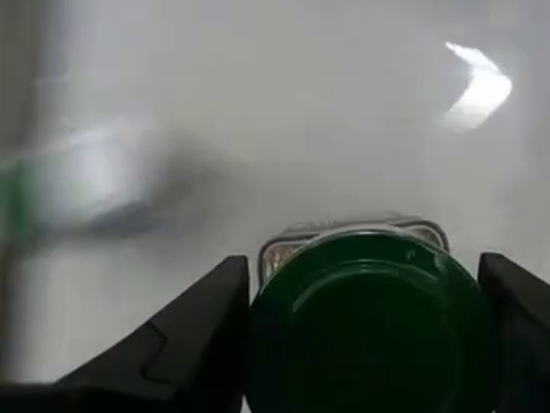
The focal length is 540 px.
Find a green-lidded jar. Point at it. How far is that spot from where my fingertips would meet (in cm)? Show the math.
Where the fingertips would meet: at (359, 285), depth ≈ 11.0 cm
Green-lidded jar: at (374, 362), depth ≈ 8.5 cm
Ahead = object depth - fingertip depth = 8.5 - 11.0 = -2.5 cm
Right of the fingertips ≈ 0.0 cm
Down from the fingertips ≈ 0.8 cm
Total distance = √(ahead² + right² + down²) = √((-2.5)² + 0.0² + 0.8²) = 2.6 cm
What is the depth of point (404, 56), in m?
0.34
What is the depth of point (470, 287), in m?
0.09
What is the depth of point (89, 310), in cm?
37.0
